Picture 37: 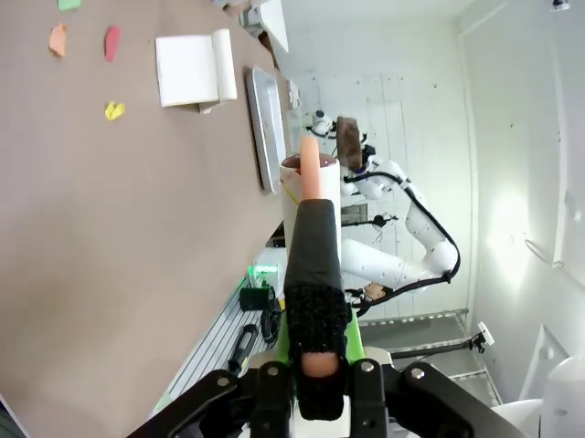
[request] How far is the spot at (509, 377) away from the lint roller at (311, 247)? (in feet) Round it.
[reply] 12 feet
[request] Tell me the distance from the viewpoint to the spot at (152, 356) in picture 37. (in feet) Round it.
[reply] 1 foot
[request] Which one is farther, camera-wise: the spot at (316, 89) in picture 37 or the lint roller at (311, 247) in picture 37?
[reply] the spot at (316, 89) in picture 37
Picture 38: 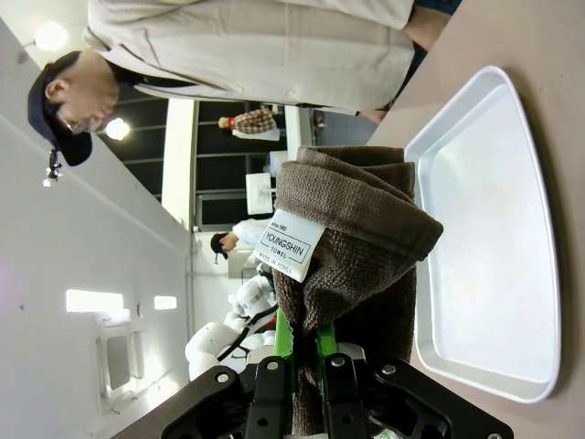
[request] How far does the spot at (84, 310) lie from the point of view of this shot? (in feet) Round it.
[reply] 8 feet
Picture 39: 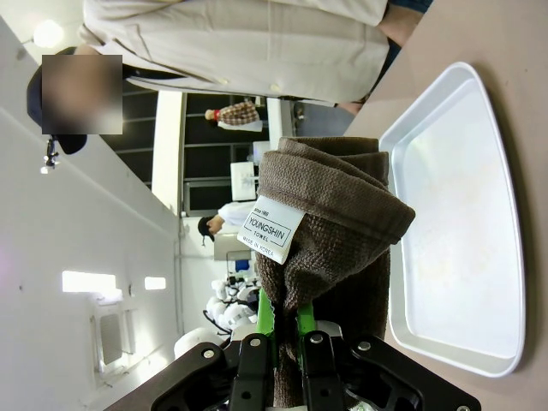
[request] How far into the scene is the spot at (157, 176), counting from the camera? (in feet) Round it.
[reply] 17 feet
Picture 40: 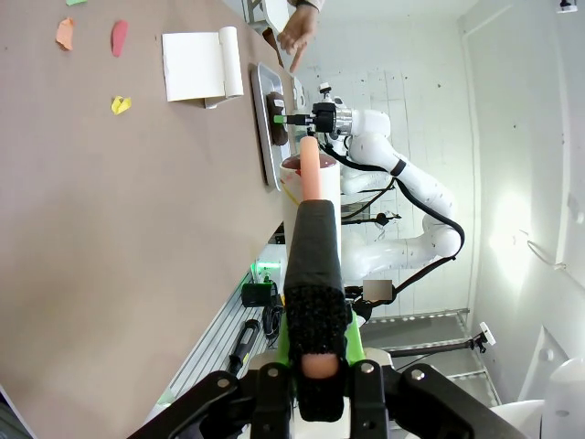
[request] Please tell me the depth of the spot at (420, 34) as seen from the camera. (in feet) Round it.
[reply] 11 feet
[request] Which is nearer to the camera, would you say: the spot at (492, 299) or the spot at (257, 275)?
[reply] the spot at (257, 275)
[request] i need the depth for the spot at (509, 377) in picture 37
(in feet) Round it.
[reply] 8 feet
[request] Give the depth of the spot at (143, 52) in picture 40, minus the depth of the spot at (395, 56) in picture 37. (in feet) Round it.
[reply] -10 feet
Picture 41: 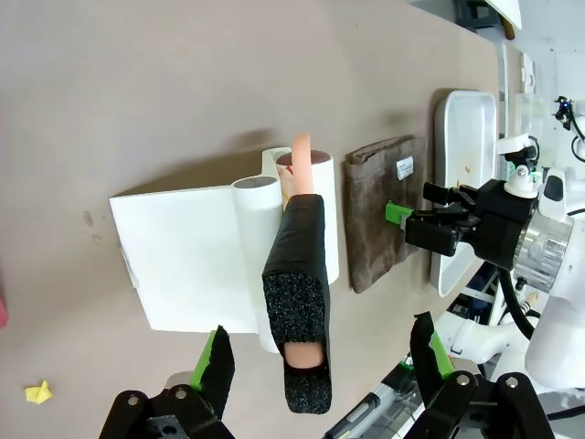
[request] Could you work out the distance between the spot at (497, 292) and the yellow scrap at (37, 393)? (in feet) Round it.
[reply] 7 feet
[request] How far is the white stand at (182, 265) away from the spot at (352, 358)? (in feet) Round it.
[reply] 1 foot
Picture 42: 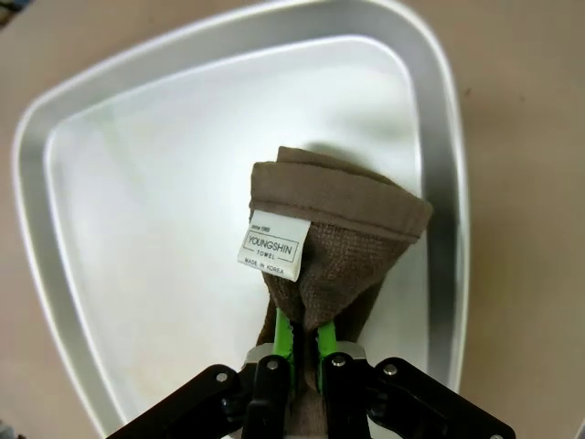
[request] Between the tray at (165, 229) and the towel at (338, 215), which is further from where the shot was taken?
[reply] the tray
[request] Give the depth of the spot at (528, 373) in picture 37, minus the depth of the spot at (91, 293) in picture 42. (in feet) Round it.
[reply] 6 feet
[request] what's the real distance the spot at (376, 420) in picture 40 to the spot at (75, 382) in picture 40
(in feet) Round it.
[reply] 1 foot
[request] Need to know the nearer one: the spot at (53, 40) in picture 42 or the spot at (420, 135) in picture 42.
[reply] the spot at (420, 135) in picture 42
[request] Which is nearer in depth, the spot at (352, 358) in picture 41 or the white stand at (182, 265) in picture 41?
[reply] the white stand at (182, 265) in picture 41
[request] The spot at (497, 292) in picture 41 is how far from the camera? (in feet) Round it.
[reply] 6 feet
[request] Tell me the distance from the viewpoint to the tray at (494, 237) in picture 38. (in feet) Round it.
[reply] 1 foot
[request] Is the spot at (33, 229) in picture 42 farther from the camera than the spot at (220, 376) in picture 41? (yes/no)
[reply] yes
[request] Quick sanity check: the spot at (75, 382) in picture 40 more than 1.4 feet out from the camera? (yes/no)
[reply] no
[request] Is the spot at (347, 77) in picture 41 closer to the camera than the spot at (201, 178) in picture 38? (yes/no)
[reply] yes
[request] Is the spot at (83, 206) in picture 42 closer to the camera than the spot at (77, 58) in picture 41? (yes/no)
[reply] no
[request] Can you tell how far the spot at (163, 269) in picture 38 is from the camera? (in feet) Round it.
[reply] 15 feet
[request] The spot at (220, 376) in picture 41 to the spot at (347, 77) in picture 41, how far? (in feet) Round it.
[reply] 1 foot
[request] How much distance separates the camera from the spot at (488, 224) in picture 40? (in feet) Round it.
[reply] 11 feet
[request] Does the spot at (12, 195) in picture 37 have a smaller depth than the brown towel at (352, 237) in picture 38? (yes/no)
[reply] no
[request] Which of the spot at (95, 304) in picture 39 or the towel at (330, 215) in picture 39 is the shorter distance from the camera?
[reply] the towel at (330, 215) in picture 39
